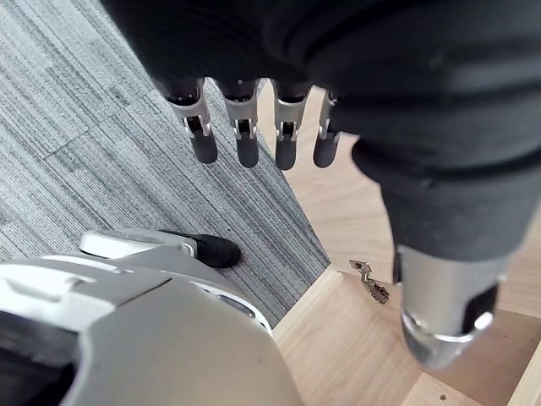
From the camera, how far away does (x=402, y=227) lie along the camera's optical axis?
5.4 centimetres

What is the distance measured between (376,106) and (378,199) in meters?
0.347

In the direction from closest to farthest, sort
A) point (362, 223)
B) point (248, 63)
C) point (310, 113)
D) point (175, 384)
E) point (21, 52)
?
point (248, 63) → point (175, 384) → point (310, 113) → point (362, 223) → point (21, 52)

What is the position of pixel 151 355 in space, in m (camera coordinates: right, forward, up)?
(-0.045, 0.092, -0.052)

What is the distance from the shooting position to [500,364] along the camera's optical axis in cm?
36.7

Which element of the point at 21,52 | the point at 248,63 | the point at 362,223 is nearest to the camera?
the point at 248,63

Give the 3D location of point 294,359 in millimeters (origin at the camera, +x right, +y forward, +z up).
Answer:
(36, 555, -323)

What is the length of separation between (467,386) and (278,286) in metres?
0.425

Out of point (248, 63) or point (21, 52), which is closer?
point (248, 63)

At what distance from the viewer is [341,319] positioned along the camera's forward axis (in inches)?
23.43

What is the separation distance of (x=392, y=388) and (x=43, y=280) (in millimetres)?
752

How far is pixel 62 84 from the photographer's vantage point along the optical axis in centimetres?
50.9

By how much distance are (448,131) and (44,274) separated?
0.515 ft

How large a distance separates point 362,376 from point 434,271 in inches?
26.81

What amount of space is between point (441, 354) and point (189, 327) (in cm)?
9.6

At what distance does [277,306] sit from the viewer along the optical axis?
62.0cm

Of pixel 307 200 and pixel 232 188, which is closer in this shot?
pixel 307 200

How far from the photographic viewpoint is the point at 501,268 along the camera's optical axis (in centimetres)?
5.0

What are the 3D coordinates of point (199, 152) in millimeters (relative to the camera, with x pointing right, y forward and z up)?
(-53, 173, 39)

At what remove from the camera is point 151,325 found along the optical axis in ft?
0.333

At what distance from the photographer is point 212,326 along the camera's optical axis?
0.125 metres

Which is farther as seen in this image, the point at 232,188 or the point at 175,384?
the point at 232,188

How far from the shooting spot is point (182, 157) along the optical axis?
22.58 inches
